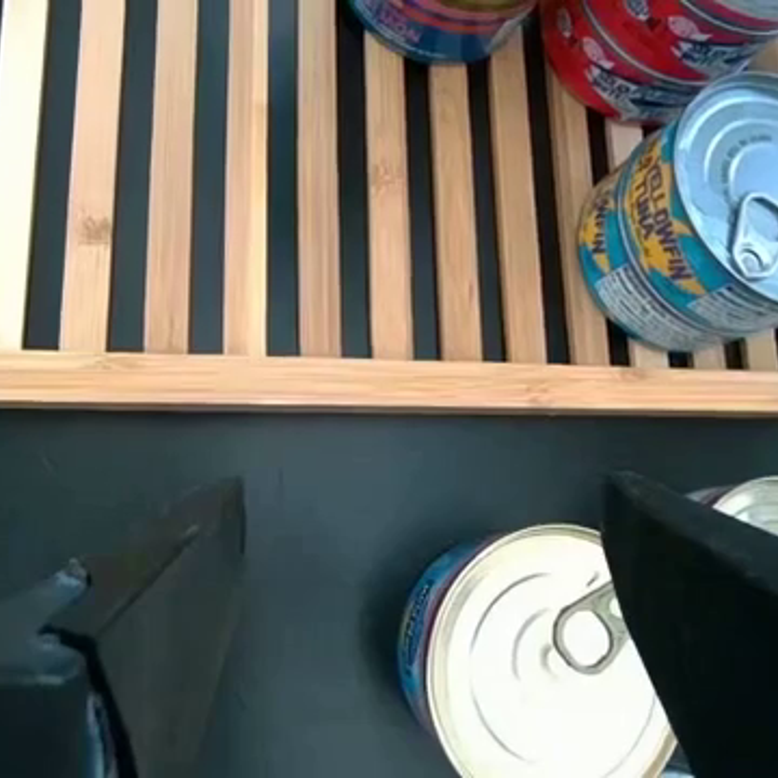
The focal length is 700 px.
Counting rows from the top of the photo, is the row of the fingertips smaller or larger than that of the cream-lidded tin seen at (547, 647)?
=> Smaller
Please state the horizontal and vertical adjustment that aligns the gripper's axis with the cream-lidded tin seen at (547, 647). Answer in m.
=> 0.05 metres right, 0.10 metres down
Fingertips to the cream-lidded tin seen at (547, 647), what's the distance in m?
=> About 0.14 metres
